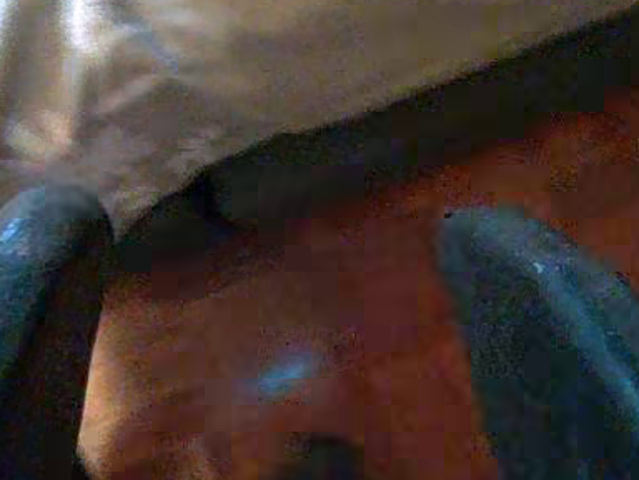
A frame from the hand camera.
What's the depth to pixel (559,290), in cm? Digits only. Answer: 7.4
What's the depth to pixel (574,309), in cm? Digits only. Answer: 7.2
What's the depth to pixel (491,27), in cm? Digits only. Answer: 37.2
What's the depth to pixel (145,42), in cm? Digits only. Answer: 28.7
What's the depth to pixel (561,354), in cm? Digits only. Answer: 7.2
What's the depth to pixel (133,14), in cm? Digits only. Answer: 28.0
